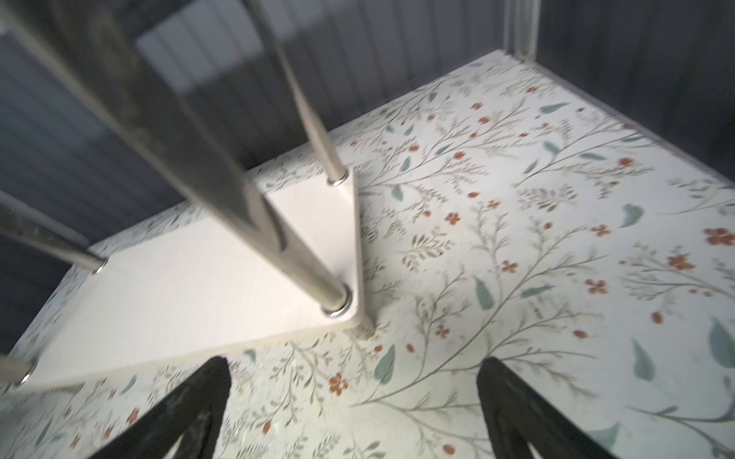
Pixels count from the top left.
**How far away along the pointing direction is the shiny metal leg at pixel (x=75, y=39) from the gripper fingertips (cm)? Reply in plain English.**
3.9 cm ahead.

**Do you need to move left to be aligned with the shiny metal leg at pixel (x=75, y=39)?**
Yes.

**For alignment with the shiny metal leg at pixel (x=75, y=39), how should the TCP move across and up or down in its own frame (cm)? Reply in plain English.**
Move 8.9 cm left and 10.0 cm up.

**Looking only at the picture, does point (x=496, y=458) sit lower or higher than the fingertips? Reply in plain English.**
In the picture, point (x=496, y=458) appears lower than the fingertips.

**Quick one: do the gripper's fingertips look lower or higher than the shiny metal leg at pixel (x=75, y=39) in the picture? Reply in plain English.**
In the picture, the gripper's fingertips appear lower than the shiny metal leg at pixel (x=75, y=39).

